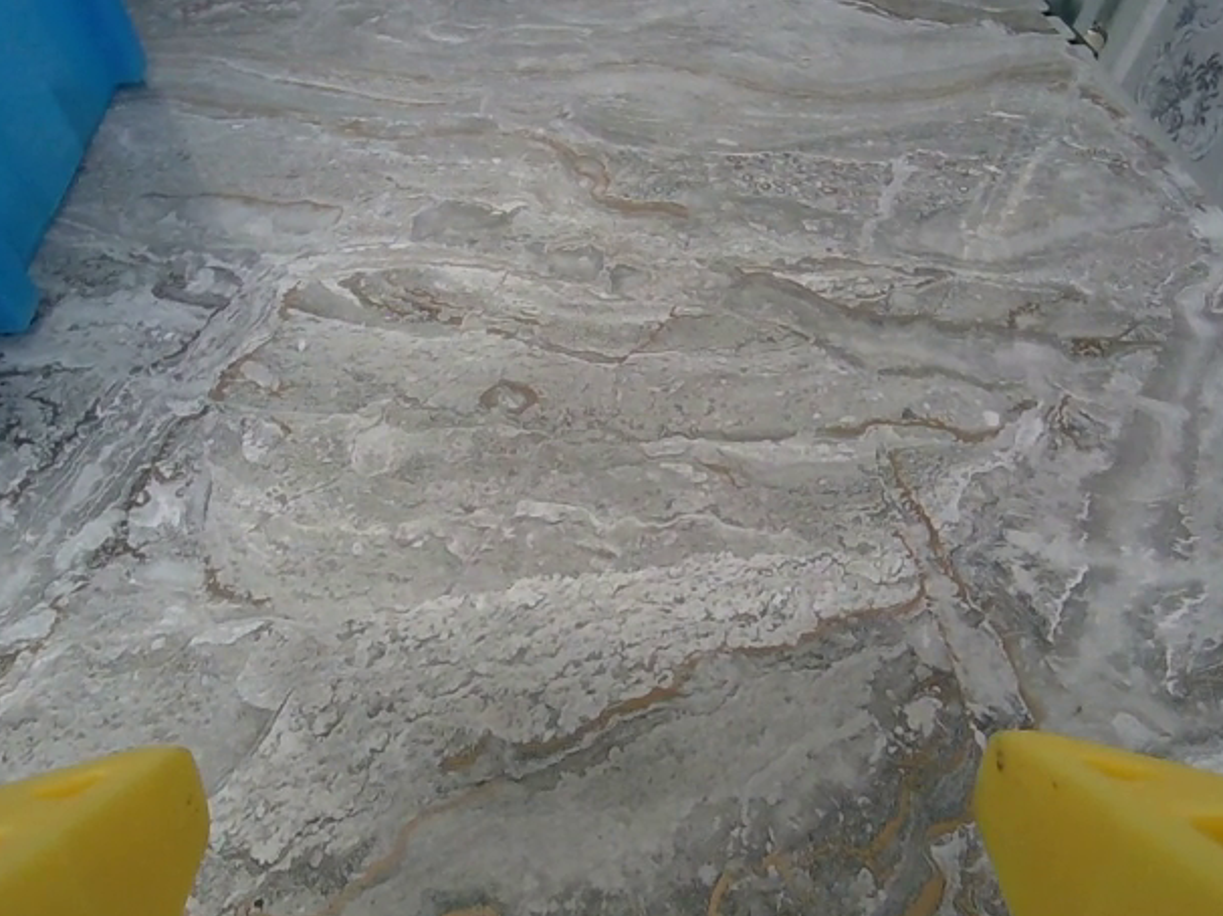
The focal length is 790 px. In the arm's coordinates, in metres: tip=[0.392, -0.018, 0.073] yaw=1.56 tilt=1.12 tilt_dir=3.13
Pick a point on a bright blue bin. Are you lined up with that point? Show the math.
Bright blue bin: at (29, 65)
Going straight down, the gripper lands at: (588, 884)
Gap right in the image ~ -0.164 m
Gap up in the image ~ 0.213 m
Image right, in the arm's axes = (cos(yaw), sin(yaw)) = (cos(1.56), sin(1.56)) = (0.011, 1.000)
Image up, in the arm's axes = (-sin(yaw), cos(yaw)) = (-1.000, 0.011)
Move = gap right * image right + gap up * image up = -0.164 * (0.011, 1.000) + 0.213 * (-1.000, 0.011) = (-0.215, -0.162) m
Goal = tip + move = (0.392, -0.018) + (-0.215, -0.162) = (0.177, -0.180) m
Length of the move = sqrt((-0.215)**2 + (-0.162)**2) = 0.269 m
Lined up (within 0.02 m)? 0.269 >= 0.02, so no
